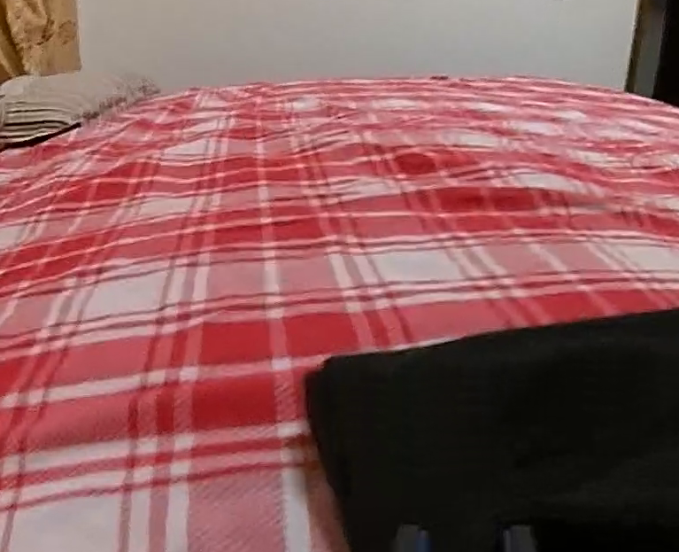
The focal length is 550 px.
The surface at x=153, y=454 has a depth from the camera of eighteen centimetres.
The camera's distance to the surface at x=547, y=178 comes out to forty-eight centimetres.
The picture puts the surface at x=239, y=98 at a depth of one hundred six centimetres.
The range from the camera to the surface at x=472, y=112 is eighty-three centimetres.
The camera is separated from the surface at x=259, y=0 by two hundred four centimetres.
The surface at x=46, y=73 sits one hundred thirty-one centimetres from the camera.
The surface at x=46, y=460 sits eighteen centimetres from the camera.
